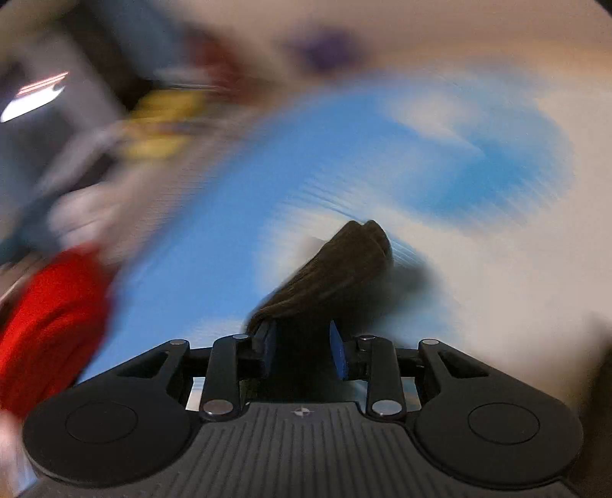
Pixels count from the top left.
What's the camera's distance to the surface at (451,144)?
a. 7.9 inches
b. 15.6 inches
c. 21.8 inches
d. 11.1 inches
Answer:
d
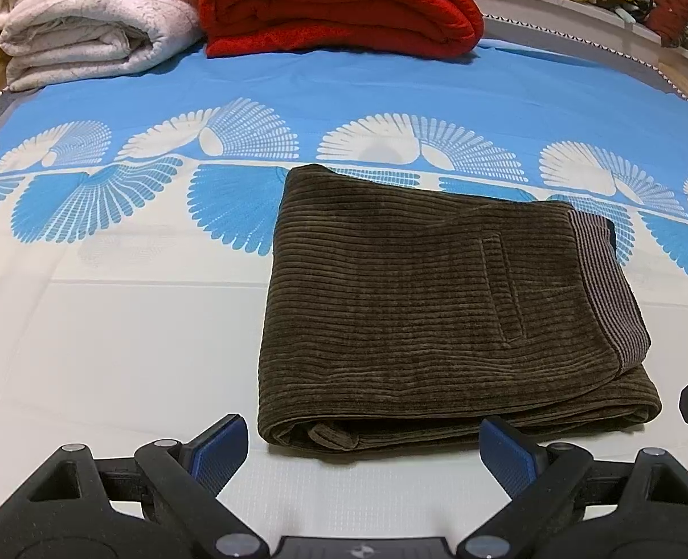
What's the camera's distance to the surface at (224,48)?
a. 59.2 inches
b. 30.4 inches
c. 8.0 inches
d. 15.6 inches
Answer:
b
